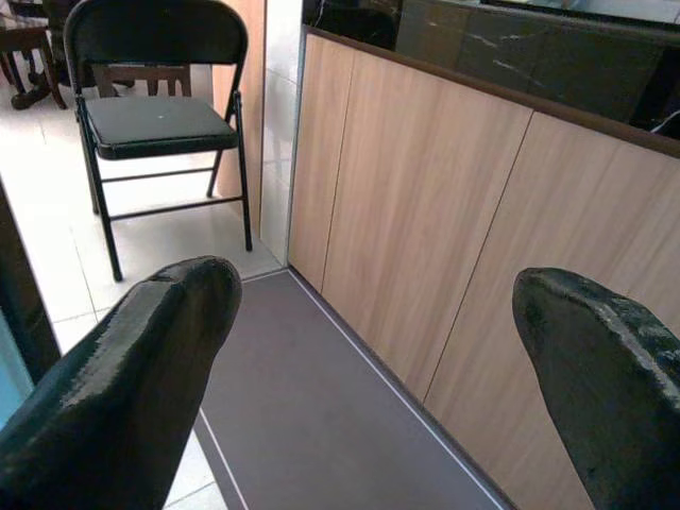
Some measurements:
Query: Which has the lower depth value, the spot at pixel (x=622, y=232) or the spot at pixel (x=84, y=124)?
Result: spot at pixel (x=622, y=232)
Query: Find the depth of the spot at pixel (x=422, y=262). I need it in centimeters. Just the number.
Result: 93.7
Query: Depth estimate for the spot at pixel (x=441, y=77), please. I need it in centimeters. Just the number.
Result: 77.5
